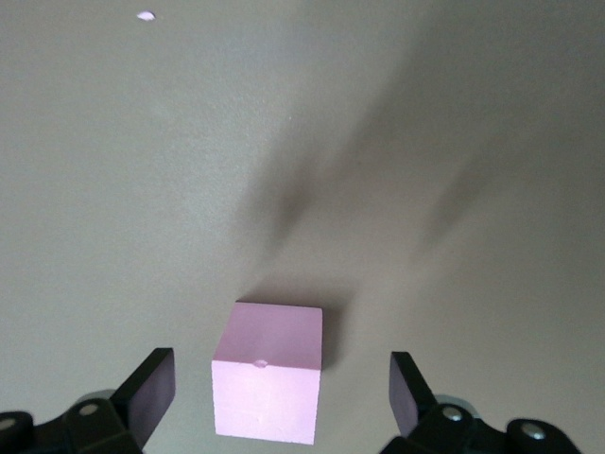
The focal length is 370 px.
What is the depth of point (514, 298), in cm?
24.1
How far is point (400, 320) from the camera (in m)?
0.252
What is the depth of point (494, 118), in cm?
20.0
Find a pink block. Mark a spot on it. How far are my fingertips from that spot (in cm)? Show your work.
Where the fingertips would meet: at (282, 369), depth ≈ 16.4 cm
Pink block: at (267, 357), depth ≈ 20.9 cm
Ahead = object depth - fingertip depth = 20.9 - 16.4 = 4.5 cm
Right of the fingertips ≈ -1.1 cm
Down from the fingertips ≈ 1.0 cm
Distance = √(ahead² + right² + down²) = √(4.5² + (-1.1)² + 1.0²) = 4.7 cm
